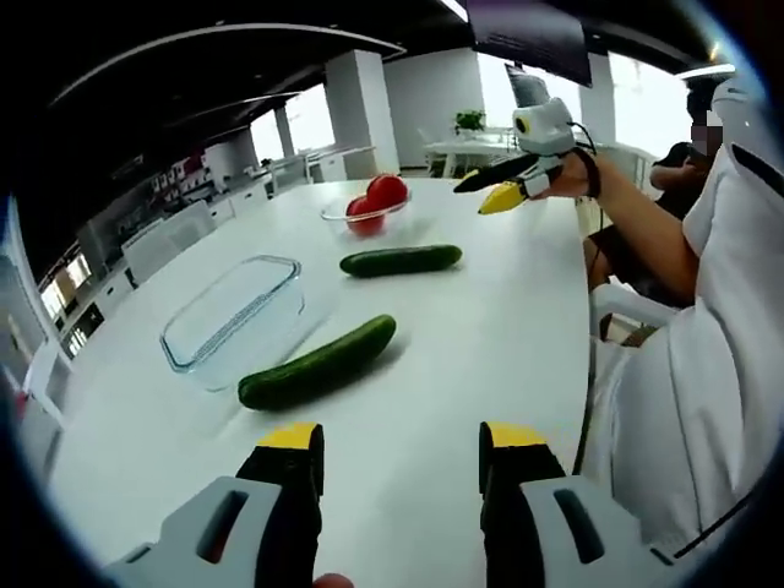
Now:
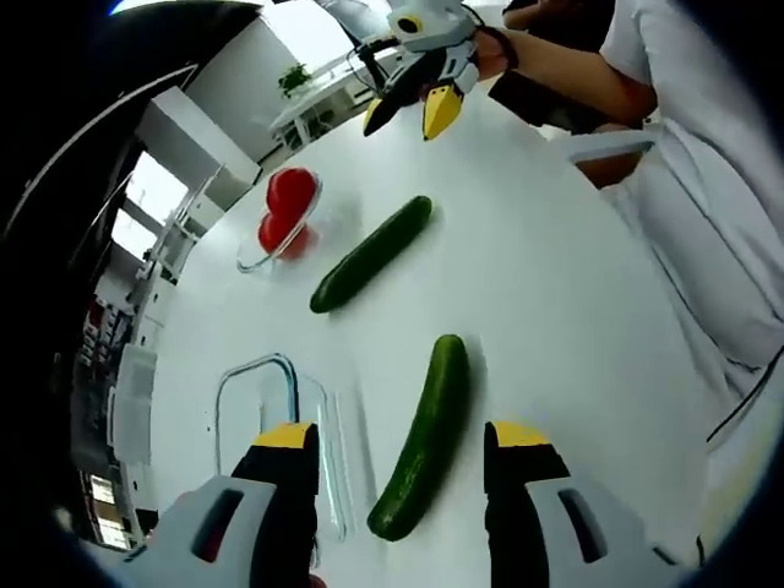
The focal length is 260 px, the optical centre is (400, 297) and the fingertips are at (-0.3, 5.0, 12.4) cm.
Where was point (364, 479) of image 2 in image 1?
[275, 361]
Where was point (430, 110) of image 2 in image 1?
[492, 194]
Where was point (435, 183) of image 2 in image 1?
[482, 249]
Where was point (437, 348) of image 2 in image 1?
[378, 318]
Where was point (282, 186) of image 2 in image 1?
[384, 183]
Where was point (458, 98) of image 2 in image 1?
[521, 196]
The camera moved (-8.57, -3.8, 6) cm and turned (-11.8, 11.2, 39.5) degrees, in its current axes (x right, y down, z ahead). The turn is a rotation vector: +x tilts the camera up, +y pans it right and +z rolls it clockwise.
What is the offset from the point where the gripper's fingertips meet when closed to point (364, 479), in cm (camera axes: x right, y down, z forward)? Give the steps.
In image 1: (275, 361)
Lens distortion: large, but it mostly cancels out here
Without the rotation = (275, 361) rotated by (11.8, -11.2, -39.5) degrees = (277, 397)
Parallax in x = 277 - 364 = -87 px
Pixels from centre = 277 - 400 = -123 px
Depth = (focal length * move right - pixels from centre * move ahead) / parallax = (260 * (-8.57) - (-123) * 6) / (-87) = (-2228.2 - (-738)) / (-87) = -1490.2 / (-87) = 17.1 cm
Right of the camera: about -2.9 cm
Down from the camera: about 14.8 cm
Offset = (right, down, depth) - fingertips = (-2.9, 14.8, 17.1) - (-0.3, 5.0, 12.4) = (-2.6, 9.8, 4.7) cm
If I closed now, would that point be between the fingertips? no
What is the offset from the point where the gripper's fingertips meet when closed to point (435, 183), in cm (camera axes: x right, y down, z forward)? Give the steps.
In image 1: (482, 249)
Lens distortion: small
Without the rotation = (482, 249) rotated by (11.8, -11.2, -39.5) degrees = (367, 169)
Parallax in x = 367 - 435 = -68 px
Pixels from centre = 367 - 400 = -33 px
Depth = (focal length * move right - pixels from centre * move ahead) / parallax = (260 * (-8.57) - (-33) * 6) / (-68) = (-2228.2 - (-198)) / (-68) = -2030.2 / (-68) = 29.9 cm
Right of the camera: about 4.4 cm
Down from the camera: about -14.2 cm
Offset = (right, down, depth) - fingertips = (4.4, -14.2, 29.9) - (-0.3, 5.0, 12.4) = (4.7, -19.2, 17.5) cm
If I closed now, would that point be between the fingertips? no
